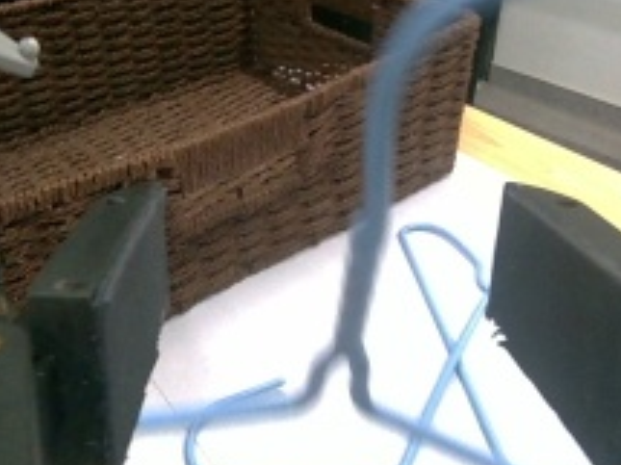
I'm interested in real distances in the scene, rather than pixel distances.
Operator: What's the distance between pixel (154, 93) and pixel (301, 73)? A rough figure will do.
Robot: 137 millimeters
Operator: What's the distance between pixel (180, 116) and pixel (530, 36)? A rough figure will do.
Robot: 1501 millimeters
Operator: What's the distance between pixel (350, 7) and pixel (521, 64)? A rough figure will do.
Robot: 1503 millimeters
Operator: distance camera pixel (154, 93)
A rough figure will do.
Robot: 568 millimeters
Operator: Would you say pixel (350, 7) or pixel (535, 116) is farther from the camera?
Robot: pixel (535, 116)
